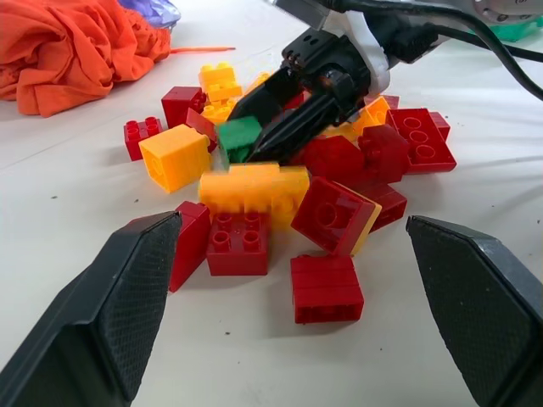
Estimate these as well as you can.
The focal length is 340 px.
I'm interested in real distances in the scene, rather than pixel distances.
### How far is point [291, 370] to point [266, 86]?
Approximately 18.4 cm.

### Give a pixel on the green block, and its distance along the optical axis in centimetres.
[238, 138], 22.3 cm

